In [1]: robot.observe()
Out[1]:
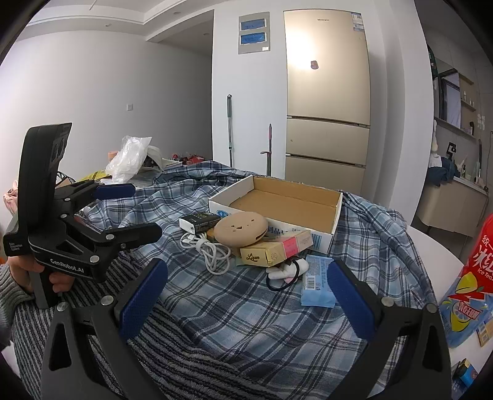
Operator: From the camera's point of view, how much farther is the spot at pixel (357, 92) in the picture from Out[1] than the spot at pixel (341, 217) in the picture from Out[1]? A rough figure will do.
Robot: 42 cm
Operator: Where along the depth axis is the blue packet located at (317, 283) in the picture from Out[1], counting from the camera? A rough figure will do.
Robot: 20 cm
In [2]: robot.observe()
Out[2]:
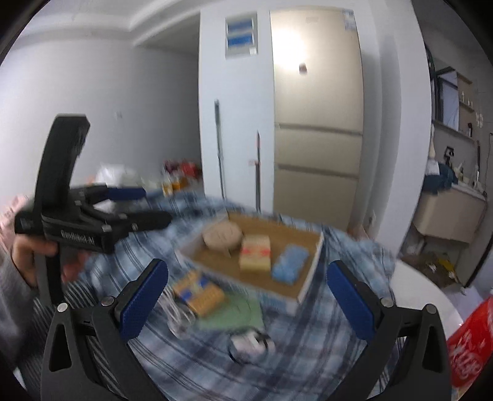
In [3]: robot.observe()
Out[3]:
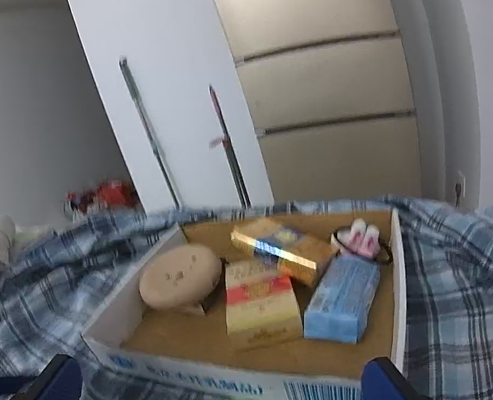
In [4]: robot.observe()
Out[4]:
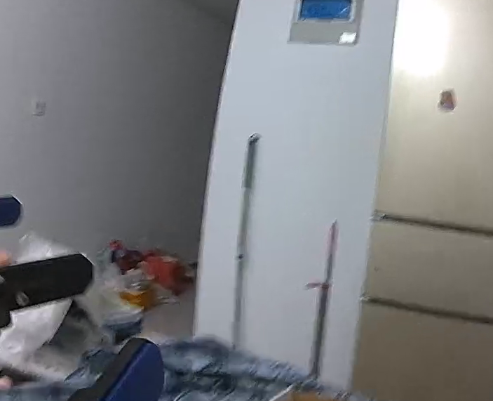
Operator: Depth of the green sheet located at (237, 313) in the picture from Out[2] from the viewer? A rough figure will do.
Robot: 26 cm
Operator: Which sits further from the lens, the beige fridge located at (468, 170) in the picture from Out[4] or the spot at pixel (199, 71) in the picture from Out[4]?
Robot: The spot at pixel (199, 71) in the picture from Out[4]
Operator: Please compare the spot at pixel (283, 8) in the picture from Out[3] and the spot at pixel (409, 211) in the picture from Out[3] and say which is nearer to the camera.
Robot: The spot at pixel (409, 211) in the picture from Out[3]
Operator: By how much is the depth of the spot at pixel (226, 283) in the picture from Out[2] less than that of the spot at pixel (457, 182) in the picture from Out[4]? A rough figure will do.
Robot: 80 cm
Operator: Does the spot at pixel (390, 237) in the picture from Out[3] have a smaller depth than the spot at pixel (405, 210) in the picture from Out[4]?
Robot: Yes
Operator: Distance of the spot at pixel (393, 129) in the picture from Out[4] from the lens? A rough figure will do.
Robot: 119 cm
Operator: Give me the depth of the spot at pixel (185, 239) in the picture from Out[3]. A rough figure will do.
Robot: 39 cm
